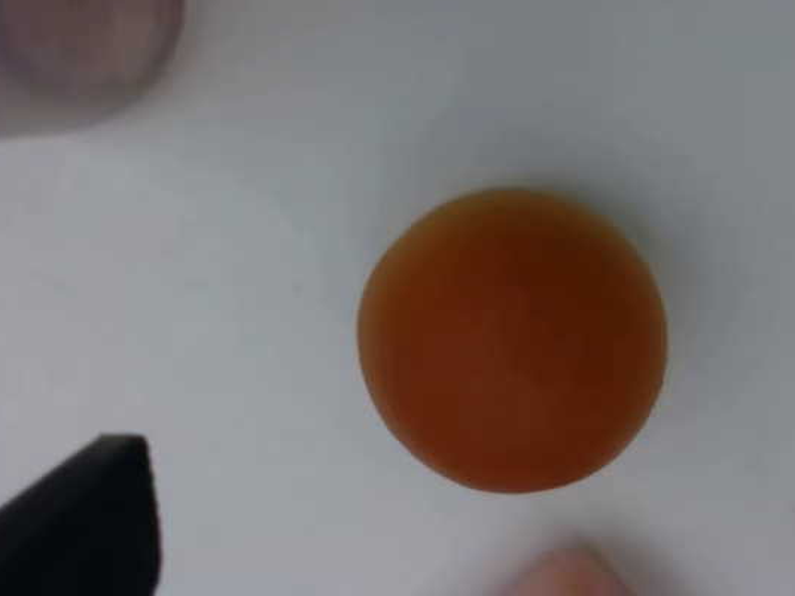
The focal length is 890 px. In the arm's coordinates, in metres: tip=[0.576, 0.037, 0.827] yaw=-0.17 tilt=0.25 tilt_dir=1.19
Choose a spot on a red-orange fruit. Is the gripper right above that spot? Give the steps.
Red-orange fruit: pixel (512, 328)
Going straight down, the gripper lands at: (459, 342)
Offset right in the picture ≈ 0.011 m
Offset up in the picture ≈ 0.004 m
Picture right, in the arm's axes = (cos(yaw), sin(yaw)) = (cos(-0.17), sin(-0.17)) = (0.986, -0.169)
Picture up, in the arm's axes = (-sin(yaw), cos(yaw)) = (0.169, 0.986)
Move = offset right × picture right + offset up × picture up = 0.011 × (0.986, -0.169) + 0.004 × (0.169, 0.986) = (0.012, 0.002) m
New position = tip + move = (0.576, 0.037) + (0.012, 0.002) = (0.588, 0.039) m
Distance to move = √(0.012² + 0.002²) = 0.012 m
Lined up (within 0.02 m)? 0.012 < 0.02, so yes
